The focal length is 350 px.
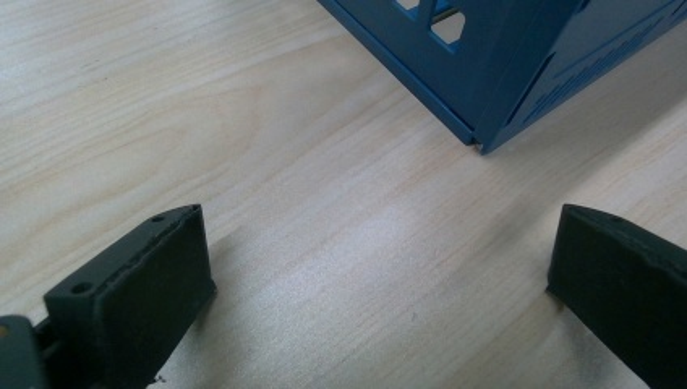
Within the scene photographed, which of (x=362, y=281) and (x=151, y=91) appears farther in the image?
(x=151, y=91)

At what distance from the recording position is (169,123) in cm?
12.0

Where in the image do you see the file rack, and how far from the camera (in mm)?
(486,89), 98 mm

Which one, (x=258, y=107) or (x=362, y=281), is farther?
(x=258, y=107)

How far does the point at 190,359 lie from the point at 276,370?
0.071 feet

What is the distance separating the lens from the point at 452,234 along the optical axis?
0.102m

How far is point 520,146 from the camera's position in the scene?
116 mm

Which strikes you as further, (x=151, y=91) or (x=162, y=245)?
(x=151, y=91)

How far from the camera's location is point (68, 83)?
0.129 meters

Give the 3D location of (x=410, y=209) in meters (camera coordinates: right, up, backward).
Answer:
(0.021, -0.005, -0.106)

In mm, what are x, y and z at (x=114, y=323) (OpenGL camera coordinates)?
(-36, -21, -56)

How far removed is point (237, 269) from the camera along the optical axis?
0.097 meters

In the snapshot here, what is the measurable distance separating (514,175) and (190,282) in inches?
3.85

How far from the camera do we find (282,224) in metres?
0.103

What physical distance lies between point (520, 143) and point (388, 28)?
0.060 m

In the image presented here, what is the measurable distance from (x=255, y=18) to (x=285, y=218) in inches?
3.63

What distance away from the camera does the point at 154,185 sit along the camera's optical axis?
0.358 feet

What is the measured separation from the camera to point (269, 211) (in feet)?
0.345
